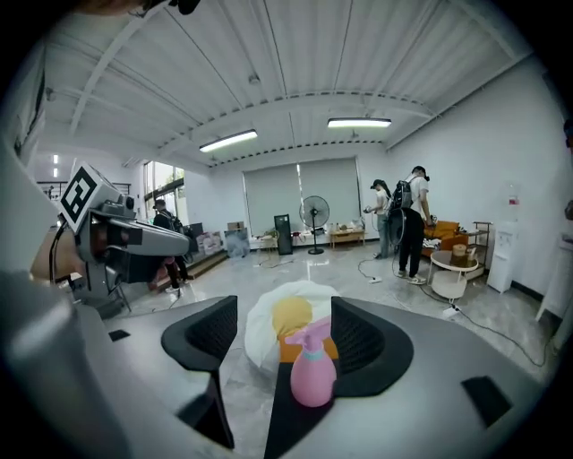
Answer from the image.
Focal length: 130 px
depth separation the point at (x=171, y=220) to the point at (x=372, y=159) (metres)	1.36
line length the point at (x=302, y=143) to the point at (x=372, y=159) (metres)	2.05
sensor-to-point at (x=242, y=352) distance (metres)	0.87
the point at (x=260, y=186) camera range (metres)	3.91
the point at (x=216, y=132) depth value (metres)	1.95
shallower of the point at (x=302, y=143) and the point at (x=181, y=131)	point at (x=181, y=131)
